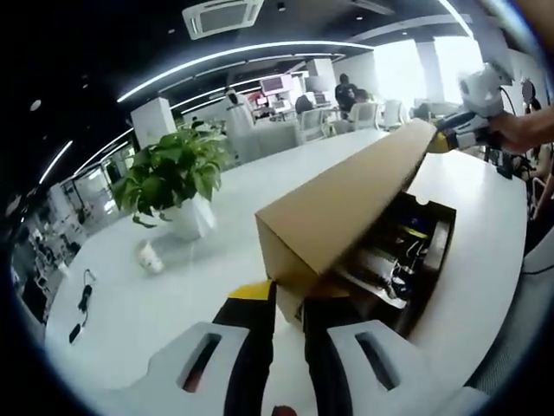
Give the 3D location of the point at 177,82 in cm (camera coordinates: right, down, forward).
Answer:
(-305.2, -334.5, 371.2)

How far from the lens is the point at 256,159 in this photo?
3.896ft

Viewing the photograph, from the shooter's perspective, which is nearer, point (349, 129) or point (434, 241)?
point (434, 241)

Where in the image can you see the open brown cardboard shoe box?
(346, 212)

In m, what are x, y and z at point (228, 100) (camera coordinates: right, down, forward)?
(-0.824, -1.472, 2.324)

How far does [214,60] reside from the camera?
3.449m

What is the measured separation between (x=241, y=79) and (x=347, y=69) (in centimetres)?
361.2

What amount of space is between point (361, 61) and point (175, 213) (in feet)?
21.048

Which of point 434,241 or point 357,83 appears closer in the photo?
point 434,241

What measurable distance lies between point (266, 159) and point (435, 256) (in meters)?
0.950

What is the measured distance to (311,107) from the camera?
257.8cm

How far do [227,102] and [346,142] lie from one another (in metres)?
2.145

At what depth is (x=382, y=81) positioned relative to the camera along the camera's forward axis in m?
3.977

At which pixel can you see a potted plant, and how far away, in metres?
(173, 178), 0.376 metres

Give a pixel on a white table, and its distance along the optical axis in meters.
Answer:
[216,251], 0.422 meters

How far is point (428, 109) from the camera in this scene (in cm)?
291.5

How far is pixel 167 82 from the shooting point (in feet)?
11.234

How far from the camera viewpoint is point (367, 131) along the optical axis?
3.720ft

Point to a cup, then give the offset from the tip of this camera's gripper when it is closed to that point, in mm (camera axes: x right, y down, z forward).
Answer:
(149, 257), offset (-348, 95, 238)

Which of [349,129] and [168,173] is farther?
[349,129]

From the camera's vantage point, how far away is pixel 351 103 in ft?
8.239
